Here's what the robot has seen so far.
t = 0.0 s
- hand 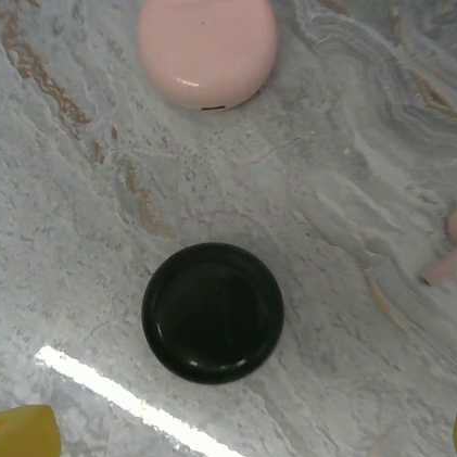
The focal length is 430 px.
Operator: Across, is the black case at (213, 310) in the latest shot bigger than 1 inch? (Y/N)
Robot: Y.
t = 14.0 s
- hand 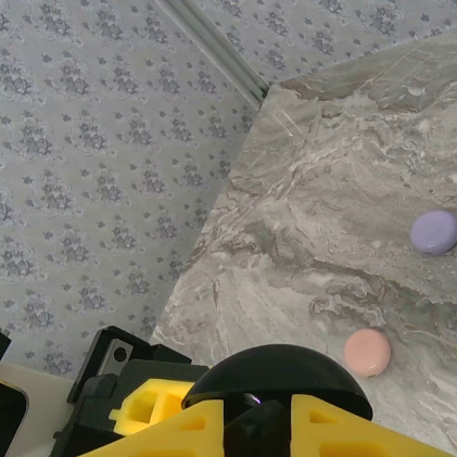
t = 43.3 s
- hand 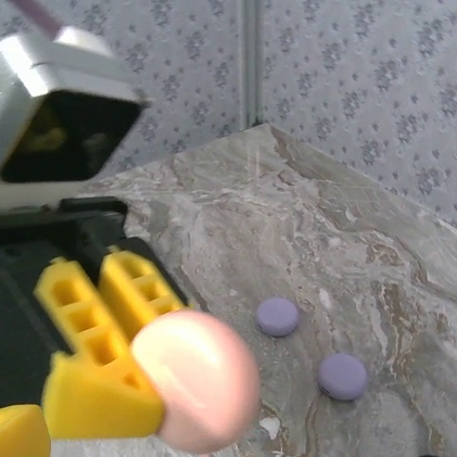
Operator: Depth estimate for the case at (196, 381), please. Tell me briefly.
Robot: The camera depth at the case at (196, 381) is 5.3 inches.
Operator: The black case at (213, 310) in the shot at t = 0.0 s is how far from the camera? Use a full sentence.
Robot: From where the picture was taken, the black case at (213, 310) in the shot at t = 0.0 s is about 5.7 inches away.
